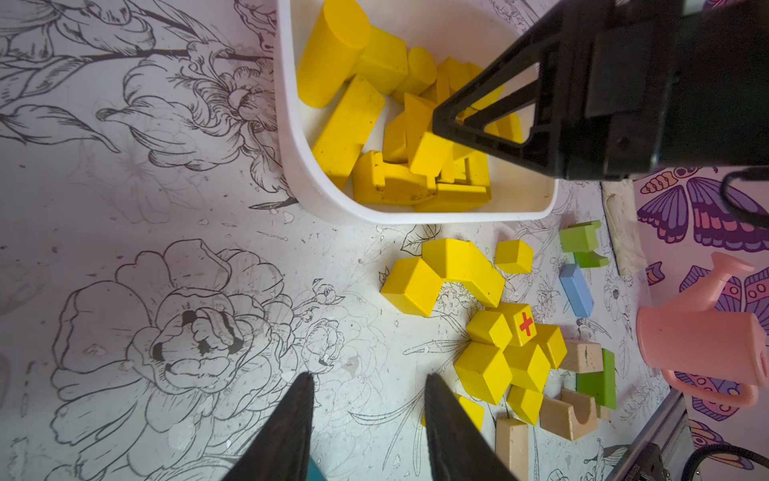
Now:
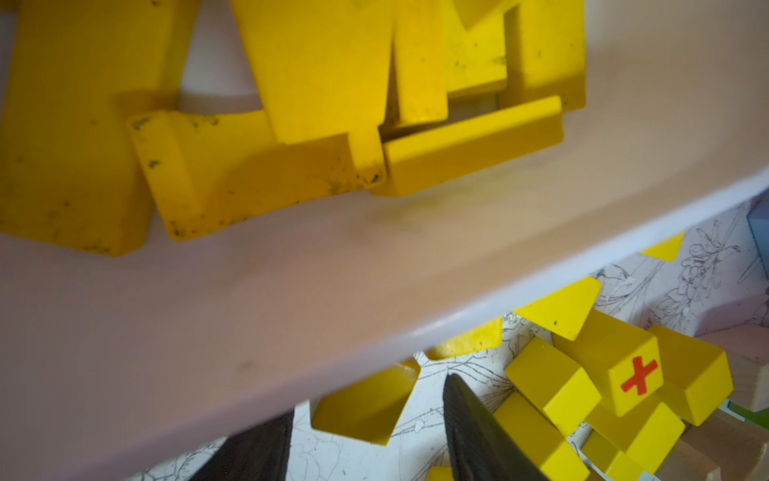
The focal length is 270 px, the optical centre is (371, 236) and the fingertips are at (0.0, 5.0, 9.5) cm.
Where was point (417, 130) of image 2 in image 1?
[443, 184]
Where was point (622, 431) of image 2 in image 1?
[524, 360]
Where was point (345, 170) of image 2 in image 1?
[420, 190]
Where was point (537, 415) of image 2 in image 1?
[484, 345]
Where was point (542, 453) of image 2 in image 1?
[490, 357]
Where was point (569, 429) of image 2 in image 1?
[501, 346]
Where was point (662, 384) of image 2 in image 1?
[536, 335]
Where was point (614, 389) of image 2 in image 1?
[516, 327]
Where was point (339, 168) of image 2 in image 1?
[417, 189]
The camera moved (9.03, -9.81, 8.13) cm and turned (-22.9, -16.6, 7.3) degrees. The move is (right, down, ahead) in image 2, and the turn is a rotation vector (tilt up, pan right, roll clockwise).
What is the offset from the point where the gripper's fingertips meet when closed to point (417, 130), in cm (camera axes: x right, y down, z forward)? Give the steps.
Same point in image 1: (443, 184)
Lens distortion: small
Without the rotation = (443, 184) rotated by (22.9, 16.6, -7.3) degrees = (545, 16)
Disparity in x = 545 - 417 = 128 px
Pixels from centre = 545 - 371 = 174 px
Depth = (focal length * move right - pixels from centre * move ahead) / disparity = (270 * 9.03 - 174 * 8.13) / 128 = (2438.1 - 1414.62) / 128 = 1023.48 / 128 = 8.0 cm
Right of the camera: about 1.4 cm
Down from the camera: about -3.0 cm
From the fingertips = (right, down, depth) - fingertips = (1.4, -3.0, 8.0) - (0.0, 5.0, 9.5) = (1.4, -8.0, -1.5) cm
Between the fingers? no
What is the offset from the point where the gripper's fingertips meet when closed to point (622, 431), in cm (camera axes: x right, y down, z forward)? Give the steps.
Same point in image 1: (524, 360)
Lens distortion: small
Without the rotation = (524, 360) rotated by (22.9, 16.6, -7.3) degrees = (640, 230)
Disparity in y = 230 - 431 = -201 px
Pixels from centre = 230 - 236 = -6 px
Depth = (focal length * move down - pixels from centre * move ahead) / disparity = (270 * (-9.81) - (-6) * 8.13) / (-201) = (-2648.7 - (-48.78)) / (-201) = -2599.92 / (-201) = 12.9 cm
Right of the camera: about 12.1 cm
Down from the camera: about 8.8 cm
From the fingertips = (right, down, depth) - fingertips = (12.1, 8.8, 12.9) - (0.0, 5.0, 9.5) = (12.1, 3.8, 3.4) cm
Between the fingers? no
